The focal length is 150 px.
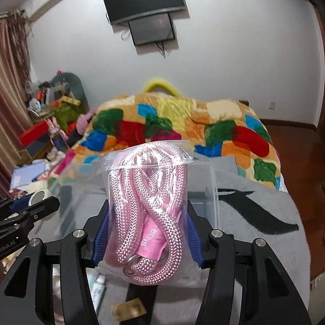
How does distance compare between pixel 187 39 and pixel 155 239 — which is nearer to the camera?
pixel 155 239

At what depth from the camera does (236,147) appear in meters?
0.50

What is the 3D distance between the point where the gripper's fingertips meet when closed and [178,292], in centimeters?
12.4

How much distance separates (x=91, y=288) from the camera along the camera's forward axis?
0.13 meters

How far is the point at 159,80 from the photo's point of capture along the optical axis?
144.2 cm

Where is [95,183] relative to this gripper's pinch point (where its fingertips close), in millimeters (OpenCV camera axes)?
(-117, 1, 154)

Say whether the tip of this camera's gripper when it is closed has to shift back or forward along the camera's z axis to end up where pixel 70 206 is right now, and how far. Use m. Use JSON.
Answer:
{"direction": "forward", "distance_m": 0.133}

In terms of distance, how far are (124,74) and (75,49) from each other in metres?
0.70

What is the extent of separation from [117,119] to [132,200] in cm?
62.2

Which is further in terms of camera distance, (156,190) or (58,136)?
(58,136)

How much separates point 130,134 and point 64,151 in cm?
63.6

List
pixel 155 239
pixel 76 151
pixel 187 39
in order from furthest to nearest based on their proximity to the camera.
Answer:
pixel 187 39, pixel 76 151, pixel 155 239

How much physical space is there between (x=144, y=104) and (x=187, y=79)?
3.110 ft

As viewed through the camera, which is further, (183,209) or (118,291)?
(118,291)

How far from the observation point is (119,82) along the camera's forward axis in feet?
4.87

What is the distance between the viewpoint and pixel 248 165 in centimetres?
45.0

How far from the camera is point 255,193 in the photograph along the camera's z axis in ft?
0.80

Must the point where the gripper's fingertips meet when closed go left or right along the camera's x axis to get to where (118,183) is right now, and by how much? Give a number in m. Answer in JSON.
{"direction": "left", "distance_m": 0.019}

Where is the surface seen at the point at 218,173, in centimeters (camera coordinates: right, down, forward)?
(13.5, 2.7, 35.4)

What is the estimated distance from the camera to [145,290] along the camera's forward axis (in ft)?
0.47

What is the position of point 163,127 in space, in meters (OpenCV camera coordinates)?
(0.007, -0.165, 0.715)

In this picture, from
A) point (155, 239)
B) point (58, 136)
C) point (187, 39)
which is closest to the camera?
point (155, 239)

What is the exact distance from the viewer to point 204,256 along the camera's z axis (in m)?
0.06

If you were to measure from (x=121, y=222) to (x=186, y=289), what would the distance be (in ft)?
0.45

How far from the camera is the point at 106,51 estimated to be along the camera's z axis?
1.23 metres

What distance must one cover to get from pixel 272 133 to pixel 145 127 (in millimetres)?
1520

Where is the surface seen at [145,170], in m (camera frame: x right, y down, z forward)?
(-0.012, 0.006, 0.113)
